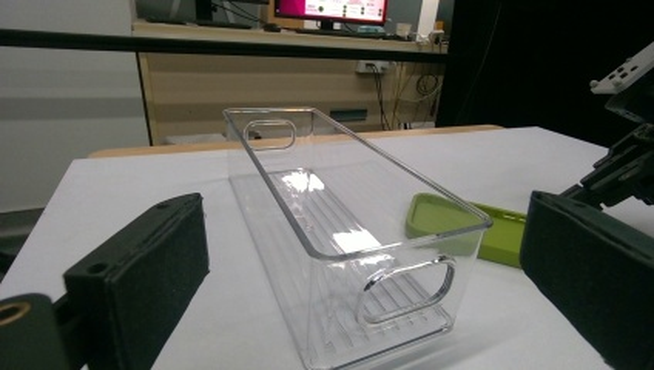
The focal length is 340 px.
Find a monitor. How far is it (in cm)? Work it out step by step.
Position in the image: (350, 16)
Opposite edges: (275, 14), (384, 14)
Size in the image = 384 - 275 = 109 px
True size ~ 61.3 cm
Distance from the camera = focal length * true size / size in the image = 340 * 61.3 / 109 = 191.2 cm
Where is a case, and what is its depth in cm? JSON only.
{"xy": [369, 281], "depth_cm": 14.5}
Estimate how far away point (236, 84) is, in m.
1.437
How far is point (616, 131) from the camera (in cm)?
116.8
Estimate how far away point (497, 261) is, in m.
0.262
